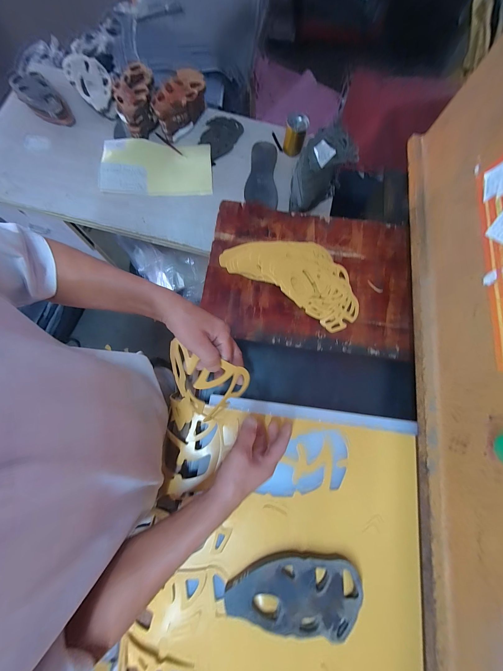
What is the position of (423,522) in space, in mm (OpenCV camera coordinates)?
(301, 327, 415)

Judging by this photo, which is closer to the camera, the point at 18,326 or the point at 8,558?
the point at 8,558

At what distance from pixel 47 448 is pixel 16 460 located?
0.024 m

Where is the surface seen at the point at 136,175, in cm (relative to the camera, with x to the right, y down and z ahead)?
(-37.8, -52.5, 77.9)

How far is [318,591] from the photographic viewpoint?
40.0 cm

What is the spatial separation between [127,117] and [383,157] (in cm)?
123.2

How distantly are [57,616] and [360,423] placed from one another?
48.9 centimetres

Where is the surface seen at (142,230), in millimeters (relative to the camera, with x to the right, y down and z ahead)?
(-345, -335, 755)

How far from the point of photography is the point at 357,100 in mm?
1235

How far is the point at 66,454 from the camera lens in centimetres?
22.0

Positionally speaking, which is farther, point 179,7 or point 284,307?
point 179,7

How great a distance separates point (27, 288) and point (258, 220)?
1.653ft

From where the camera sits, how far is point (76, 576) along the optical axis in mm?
233

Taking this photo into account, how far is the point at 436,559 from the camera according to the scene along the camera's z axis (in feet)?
1.303

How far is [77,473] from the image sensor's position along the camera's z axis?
232 mm

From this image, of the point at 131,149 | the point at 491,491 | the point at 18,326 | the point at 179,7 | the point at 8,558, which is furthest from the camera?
the point at 179,7

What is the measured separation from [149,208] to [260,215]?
0.389 m

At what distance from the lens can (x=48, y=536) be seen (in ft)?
0.671

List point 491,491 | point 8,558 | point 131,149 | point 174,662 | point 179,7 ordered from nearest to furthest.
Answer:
point 8,558 → point 491,491 → point 174,662 → point 131,149 → point 179,7

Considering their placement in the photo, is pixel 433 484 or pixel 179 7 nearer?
pixel 433 484

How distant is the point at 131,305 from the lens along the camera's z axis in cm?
34.5

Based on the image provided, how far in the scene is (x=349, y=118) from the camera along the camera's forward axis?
1264mm
